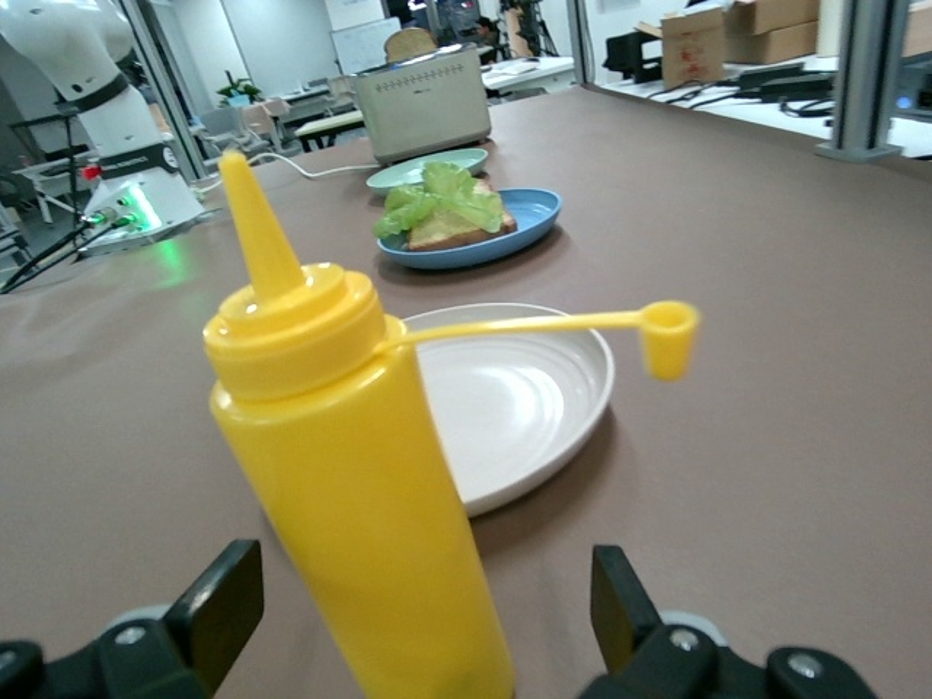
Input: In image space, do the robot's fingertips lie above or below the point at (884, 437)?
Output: In the picture, the robot's fingertips are below the point at (884, 437).
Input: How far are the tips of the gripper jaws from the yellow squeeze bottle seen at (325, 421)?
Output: 0.073 meters from the fingertips.
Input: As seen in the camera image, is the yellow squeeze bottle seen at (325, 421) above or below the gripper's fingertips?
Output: The yellow squeeze bottle seen at (325, 421) appears above the gripper's fingertips in the camera image.
